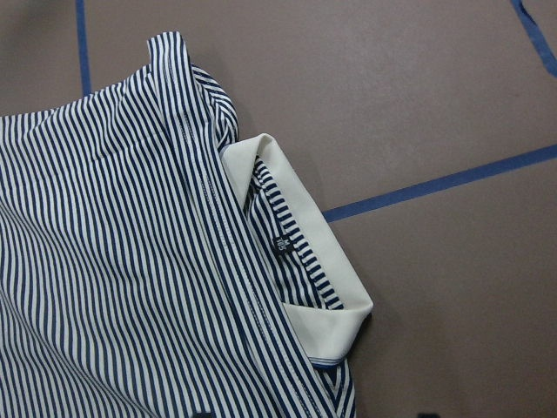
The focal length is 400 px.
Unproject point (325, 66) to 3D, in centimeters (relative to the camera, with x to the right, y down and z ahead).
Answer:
(4.1, -12.5, 35.7)

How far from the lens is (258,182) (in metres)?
0.332

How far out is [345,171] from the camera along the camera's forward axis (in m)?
0.327

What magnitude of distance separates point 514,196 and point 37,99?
1.484ft

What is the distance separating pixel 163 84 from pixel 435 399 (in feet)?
1.076

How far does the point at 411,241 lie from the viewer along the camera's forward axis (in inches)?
11.90

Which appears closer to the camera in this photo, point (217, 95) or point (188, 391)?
point (188, 391)

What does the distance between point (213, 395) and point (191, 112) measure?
22.8 centimetres

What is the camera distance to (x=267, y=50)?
37.5 cm

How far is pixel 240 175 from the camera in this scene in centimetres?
33.1

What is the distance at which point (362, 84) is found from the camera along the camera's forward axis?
34.5 centimetres

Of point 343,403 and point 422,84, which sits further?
point 422,84

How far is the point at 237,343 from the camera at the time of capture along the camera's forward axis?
0.974 ft

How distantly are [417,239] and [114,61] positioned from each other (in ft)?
1.111

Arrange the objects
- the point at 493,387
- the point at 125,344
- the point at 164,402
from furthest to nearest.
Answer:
1. the point at 125,344
2. the point at 164,402
3. the point at 493,387

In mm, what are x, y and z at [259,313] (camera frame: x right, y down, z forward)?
(-15, 78, 297)

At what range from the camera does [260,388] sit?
0.289 m

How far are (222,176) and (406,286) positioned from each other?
166 millimetres

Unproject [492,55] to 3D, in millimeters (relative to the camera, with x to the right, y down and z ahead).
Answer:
(173, -124, 327)

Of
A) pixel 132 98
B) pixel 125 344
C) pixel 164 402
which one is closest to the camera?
pixel 164 402

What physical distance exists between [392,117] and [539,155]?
0.362 ft

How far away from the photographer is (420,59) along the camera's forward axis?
33.9cm

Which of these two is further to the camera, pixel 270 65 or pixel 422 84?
pixel 270 65
